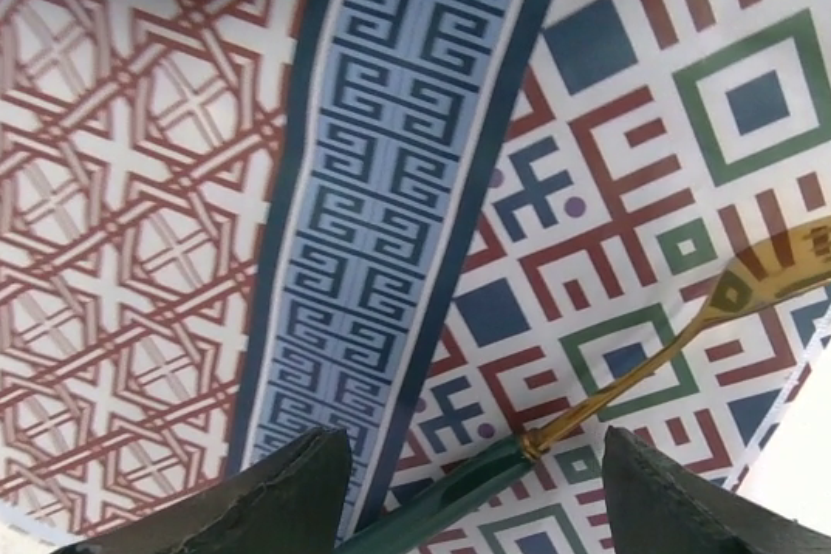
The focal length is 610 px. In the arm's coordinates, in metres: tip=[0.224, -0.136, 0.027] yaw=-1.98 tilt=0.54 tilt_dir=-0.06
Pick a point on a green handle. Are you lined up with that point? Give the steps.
Green handle: pixel (455, 495)
Going straight down, the gripper lands at: (481, 418)
Gap right in the image: about -0.006 m
Gap up in the image: about -0.020 m
Image right, in the arm's axes = (cos(yaw), sin(yaw)) = (cos(-1.98), sin(-1.98)) = (-0.398, -0.917)
Image up, in the arm's axes = (-sin(yaw), cos(yaw)) = (0.917, -0.398)
Move = gap right * image right + gap up * image up = -0.006 * (-0.398, -0.917) + (-0.020) * (0.917, -0.398) = (-0.016, 0.013) m
Goal = tip + move = (0.224, -0.136) + (-0.016, 0.013) = (0.208, -0.123) m
Length of the move = sqrt((-0.016)^2 + 0.013^2) = 0.021 m
Lined up (within 0.02 m)? 0.021 >= 0.02, so no
